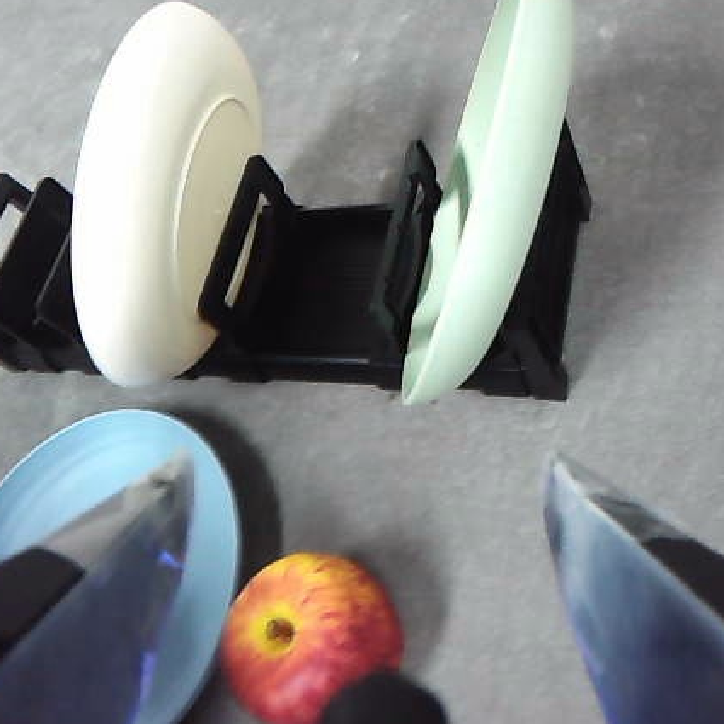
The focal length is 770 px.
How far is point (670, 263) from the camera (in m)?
0.384
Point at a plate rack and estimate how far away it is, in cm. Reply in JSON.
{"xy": [324, 288], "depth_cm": 46.4}
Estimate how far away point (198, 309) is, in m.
0.397
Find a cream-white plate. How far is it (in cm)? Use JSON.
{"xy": [162, 186], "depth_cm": 33.2}
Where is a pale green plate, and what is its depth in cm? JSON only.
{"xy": [494, 178], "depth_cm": 25.0}
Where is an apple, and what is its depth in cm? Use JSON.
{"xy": [312, 637], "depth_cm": 30.5}
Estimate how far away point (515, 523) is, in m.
0.356
